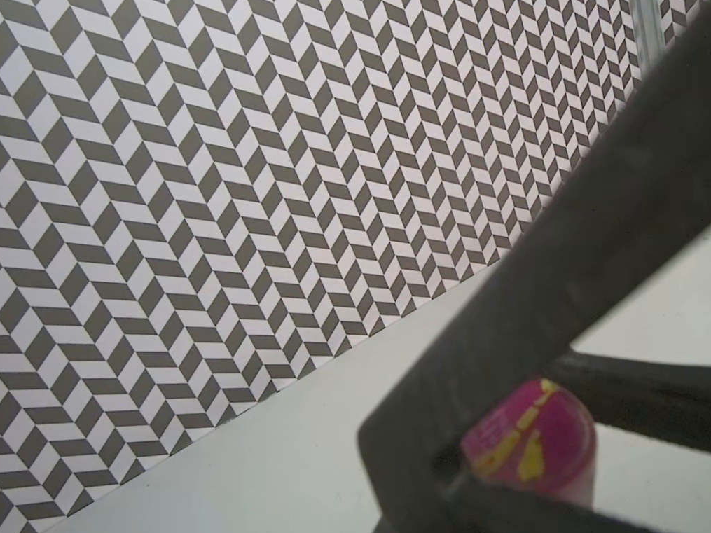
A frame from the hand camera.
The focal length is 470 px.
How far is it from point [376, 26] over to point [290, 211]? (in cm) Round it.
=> 23cm
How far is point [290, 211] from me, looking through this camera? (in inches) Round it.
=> 23in
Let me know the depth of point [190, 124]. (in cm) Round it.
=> 53cm
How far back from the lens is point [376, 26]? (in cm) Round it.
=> 55cm
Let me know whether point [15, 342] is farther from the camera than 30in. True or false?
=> false
